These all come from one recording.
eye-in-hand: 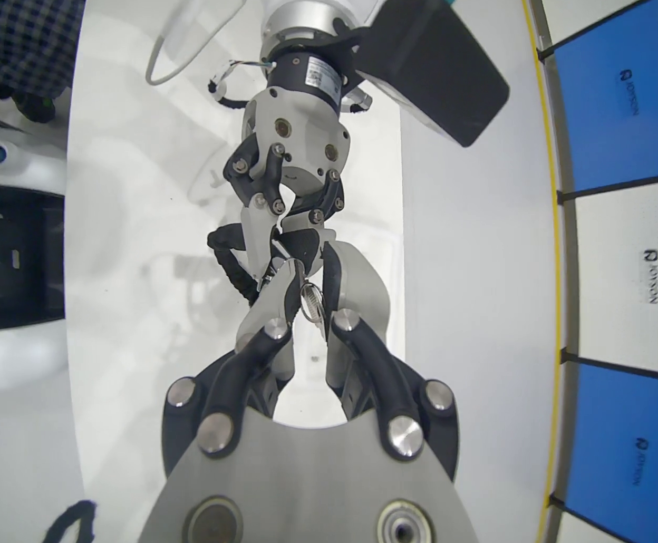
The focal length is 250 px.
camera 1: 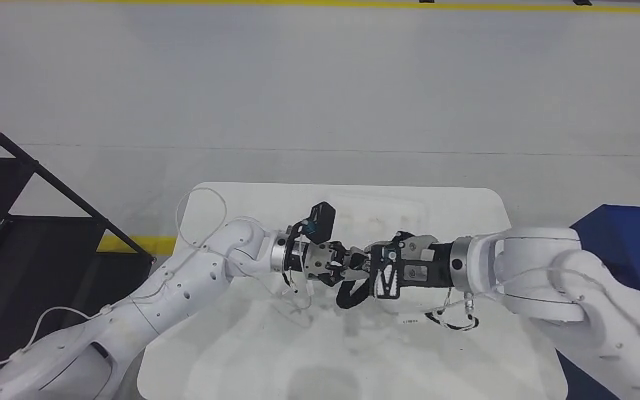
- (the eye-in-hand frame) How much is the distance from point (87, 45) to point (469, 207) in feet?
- 5.9 feet
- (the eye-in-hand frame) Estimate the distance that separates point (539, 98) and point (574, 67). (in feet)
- 1.2 feet
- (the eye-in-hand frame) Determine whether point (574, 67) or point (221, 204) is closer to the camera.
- Point (221, 204)
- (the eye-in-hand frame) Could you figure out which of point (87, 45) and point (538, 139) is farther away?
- Point (538, 139)
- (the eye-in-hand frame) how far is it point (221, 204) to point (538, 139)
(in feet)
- 8.9 feet
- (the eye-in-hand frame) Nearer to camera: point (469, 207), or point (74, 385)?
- Point (74, 385)
